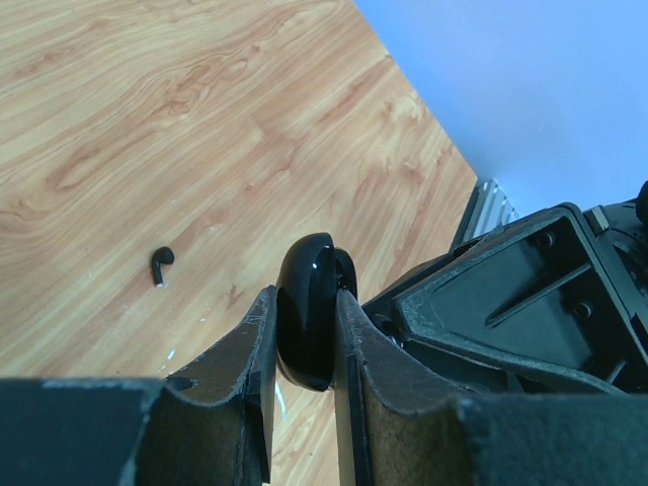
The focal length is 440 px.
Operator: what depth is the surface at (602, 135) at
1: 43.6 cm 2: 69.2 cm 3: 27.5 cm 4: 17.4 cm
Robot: 2
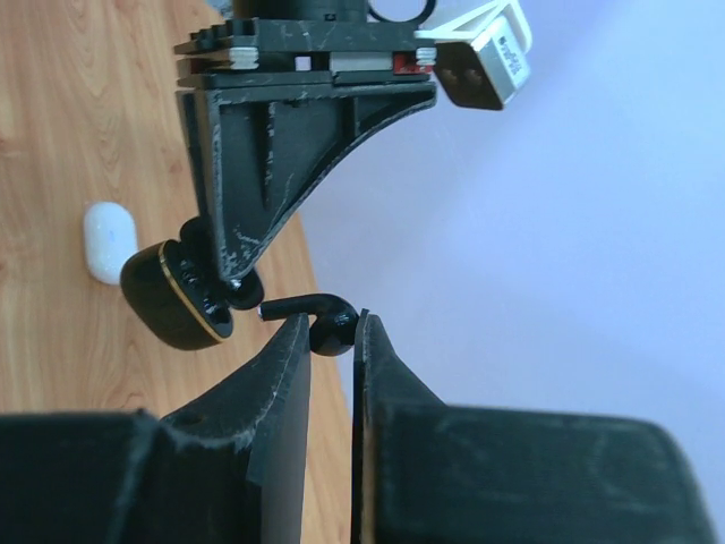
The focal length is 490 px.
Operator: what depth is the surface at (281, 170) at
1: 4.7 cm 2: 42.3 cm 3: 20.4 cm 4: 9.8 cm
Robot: 3
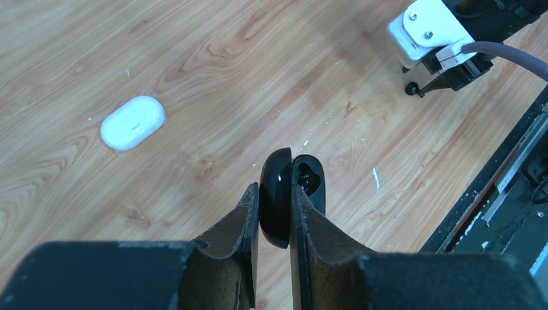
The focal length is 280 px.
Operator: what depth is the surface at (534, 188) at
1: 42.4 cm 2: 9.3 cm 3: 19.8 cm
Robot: 1
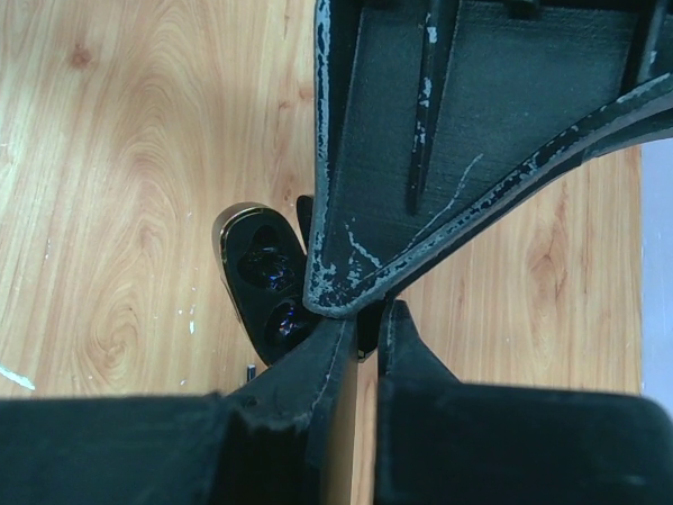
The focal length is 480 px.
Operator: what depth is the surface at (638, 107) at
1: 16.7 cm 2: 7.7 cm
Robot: 2
